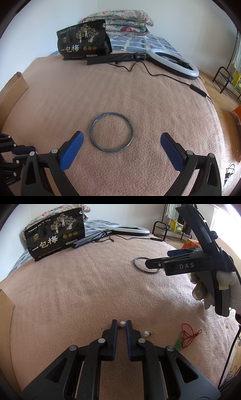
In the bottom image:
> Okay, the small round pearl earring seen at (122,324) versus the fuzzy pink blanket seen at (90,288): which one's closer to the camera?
small round pearl earring
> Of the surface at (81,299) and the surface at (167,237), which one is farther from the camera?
surface at (167,237)
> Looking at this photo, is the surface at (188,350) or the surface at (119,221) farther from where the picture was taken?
surface at (119,221)
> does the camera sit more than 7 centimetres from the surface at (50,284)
yes
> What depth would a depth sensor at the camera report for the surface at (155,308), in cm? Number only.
14.3
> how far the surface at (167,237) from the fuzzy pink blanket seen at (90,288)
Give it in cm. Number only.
234.0
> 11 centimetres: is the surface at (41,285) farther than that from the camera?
yes
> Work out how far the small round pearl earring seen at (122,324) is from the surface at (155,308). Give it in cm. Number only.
6.1
